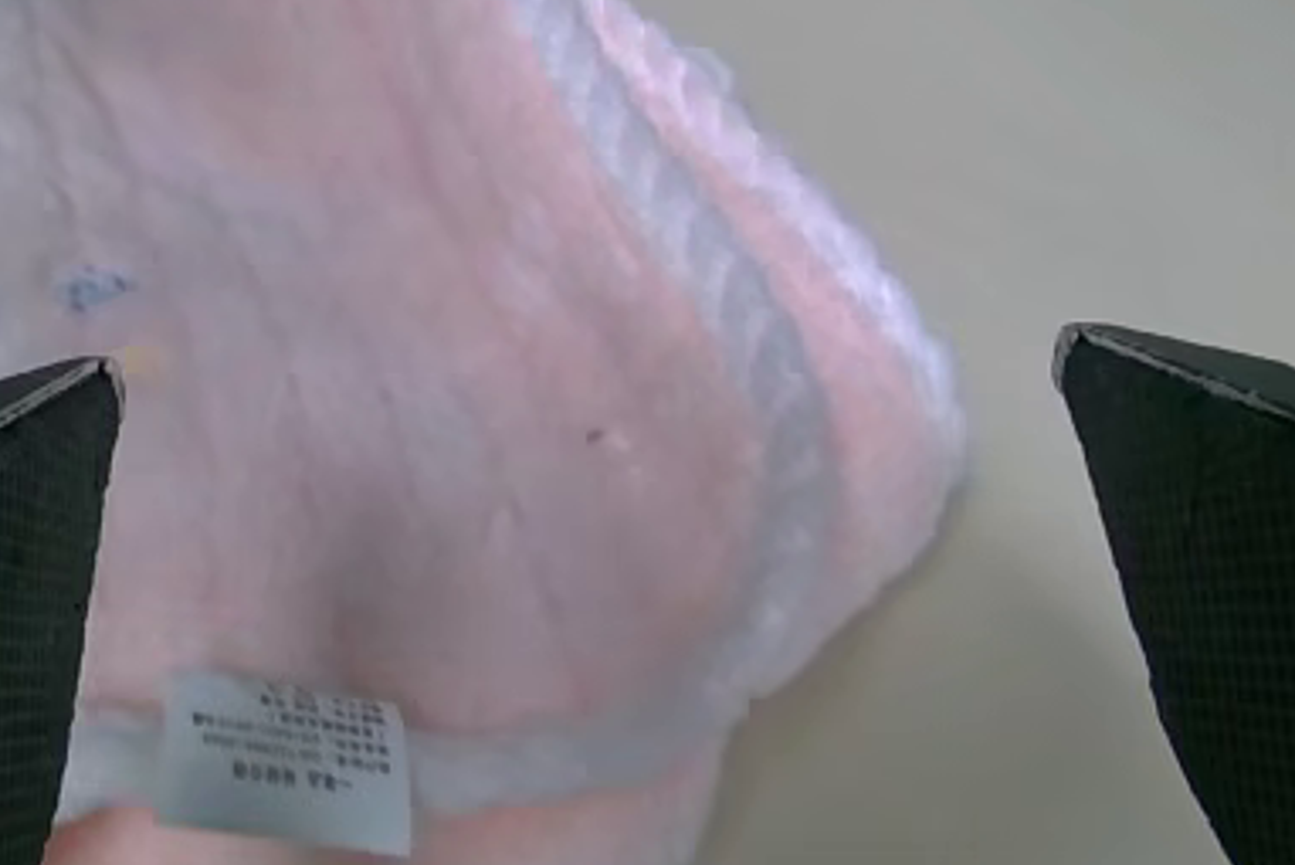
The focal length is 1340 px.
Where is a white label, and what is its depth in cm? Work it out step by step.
Position in the image: (279, 761)
Endpoints: (163, 745), (408, 779)
Span in pixels = √((408 − 163)² + (779 − 745)²) = 247 px
Real span ≈ 3.0 cm
Depth = focal length × real span / span in pixels = 1340 × 3.0 / 247 = 16.3 cm
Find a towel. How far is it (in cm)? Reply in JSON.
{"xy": [540, 418], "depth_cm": 20.5}
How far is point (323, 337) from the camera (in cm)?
20.9
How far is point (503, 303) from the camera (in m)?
0.219
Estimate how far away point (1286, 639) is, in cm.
7.5
